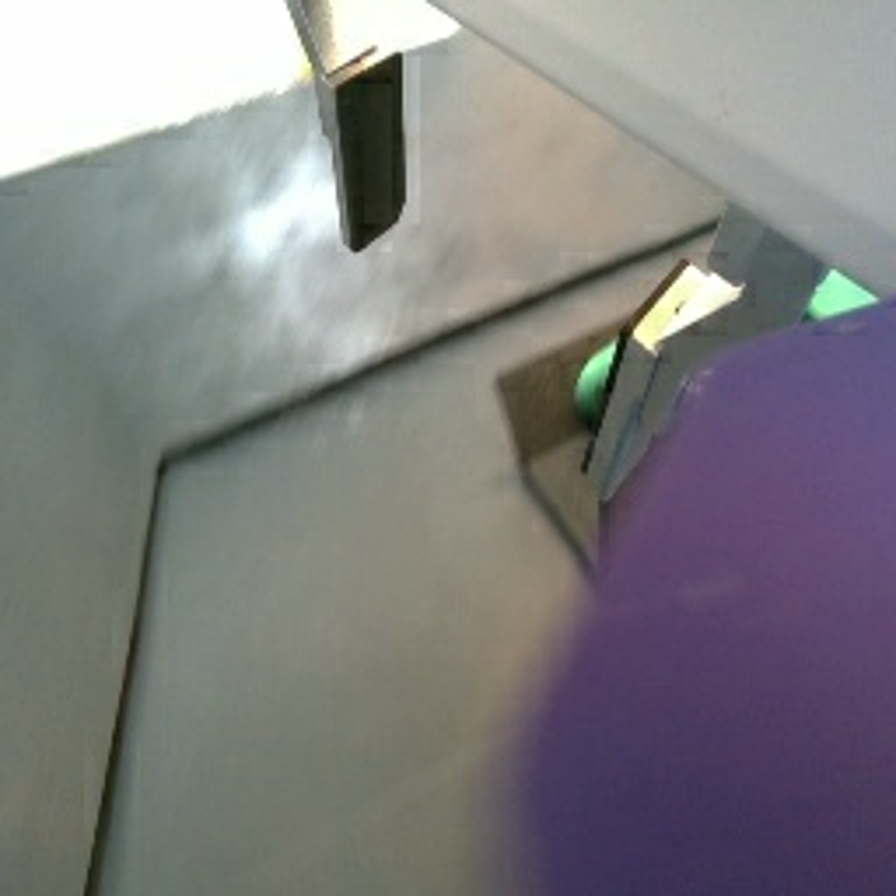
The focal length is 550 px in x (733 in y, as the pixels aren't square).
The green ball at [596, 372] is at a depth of 287 millimeters.
